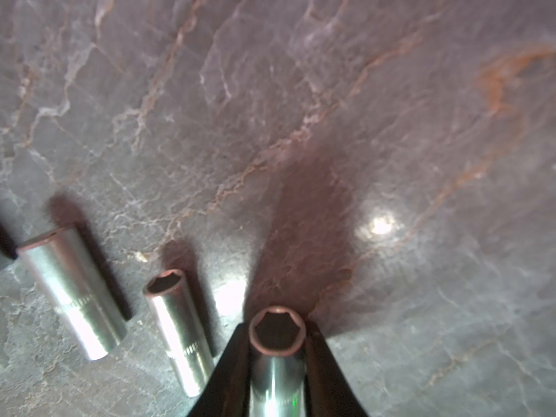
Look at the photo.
**Question:** How far into the scene is the socket located at (276,379), counting from the camera? Report lengths in inches.
**Answer:** 3.0 inches.

**Question:** Along the viewing direction, how far away is pixel (431,110)? Report lengths in inches.
**Answer:** 2.6 inches.

**Question:** Which one is closer to the lens, pixel (456,271) or pixel (13,380), in this image?
**Answer:** Pixel (456,271).

**Question:** Give me the range from the camera to pixel (226,359). Report lengths in inches.
**Answer:** 2.9 inches.

**Question:** What's the depth to pixel (194,211)? Report lengths in inches.
**Answer:** 3.3 inches.

**Question:** Estimate the real-world distance between pixel (13,380) and the socket located at (276,379). Report lengths in inches.
**Answer:** 6.3 inches.

